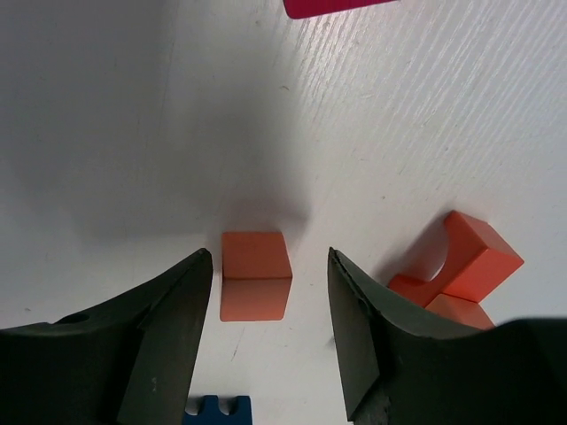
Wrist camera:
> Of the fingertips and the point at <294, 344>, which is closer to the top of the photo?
The fingertips
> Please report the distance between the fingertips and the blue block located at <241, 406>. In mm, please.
Roughly 167 mm
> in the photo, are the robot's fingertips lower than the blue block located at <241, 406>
No
